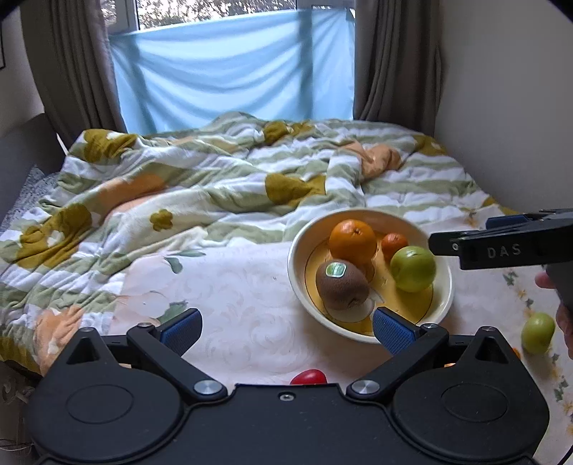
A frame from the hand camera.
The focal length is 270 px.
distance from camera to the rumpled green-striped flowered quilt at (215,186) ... 730 mm
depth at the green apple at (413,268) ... 262 mm
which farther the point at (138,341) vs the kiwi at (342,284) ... the kiwi at (342,284)
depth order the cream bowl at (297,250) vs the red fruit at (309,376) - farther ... the cream bowl
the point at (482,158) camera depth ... 851 mm
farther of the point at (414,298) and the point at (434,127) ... the point at (434,127)
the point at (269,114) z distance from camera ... 1327 mm
